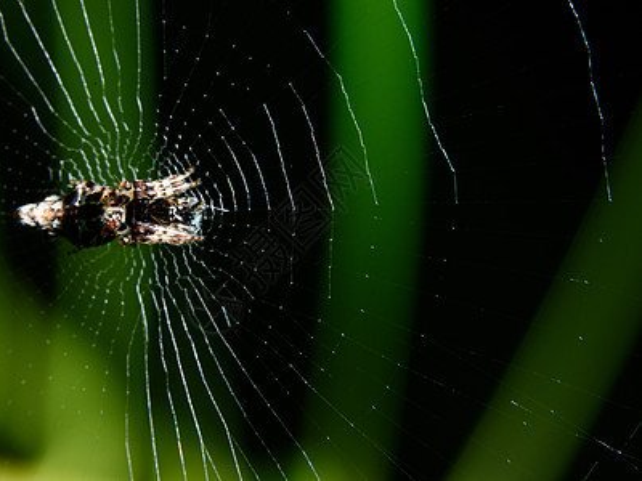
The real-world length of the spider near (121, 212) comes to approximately 0.6 inches.
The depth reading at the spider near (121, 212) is 2.2 inches.
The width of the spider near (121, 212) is 0.2 inches.
